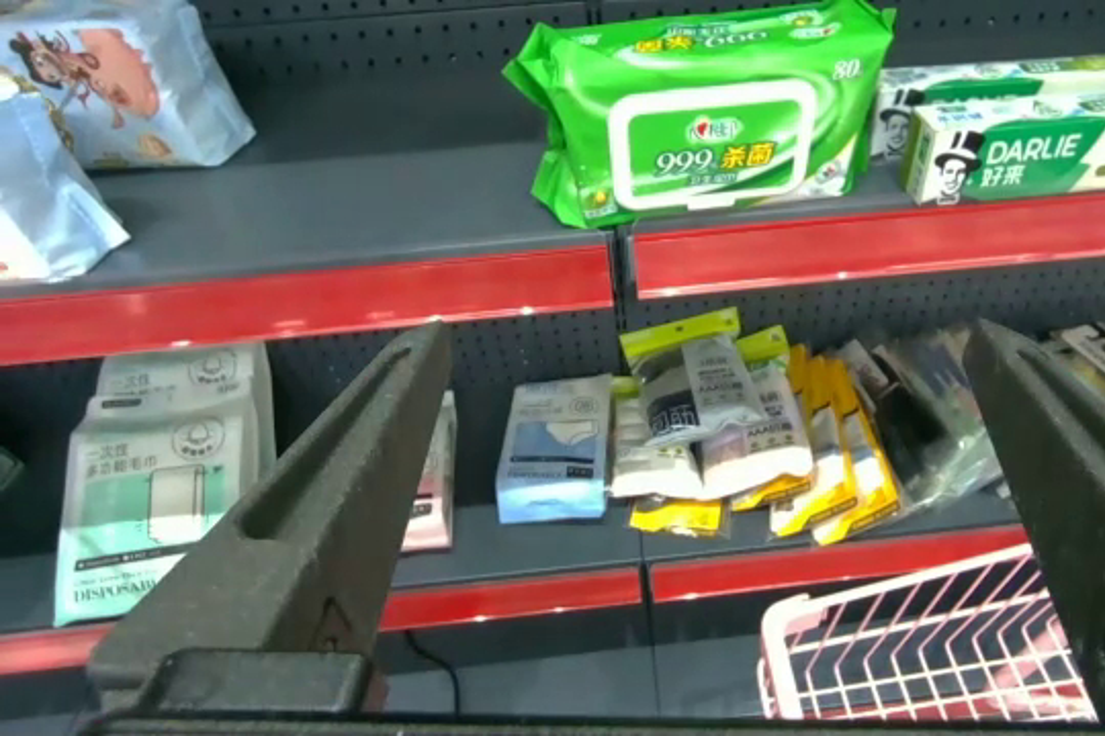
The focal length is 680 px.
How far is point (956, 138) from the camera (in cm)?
40.2
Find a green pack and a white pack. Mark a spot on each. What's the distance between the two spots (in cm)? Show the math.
Green pack: pixel (1030, 146), depth ≈ 41.3 cm
White pack: pixel (62, 232), depth ≈ 40.9 cm
Difference across the image ≈ 59.2 cm
Depth difference = 41.3 - 40.9 = 0.4 cm
Straight-line distance = √(difference across the image² + depth difference²) = √(59.2² + 0.4²) = 59.2 cm
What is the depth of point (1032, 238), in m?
0.442
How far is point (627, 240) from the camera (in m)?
0.419
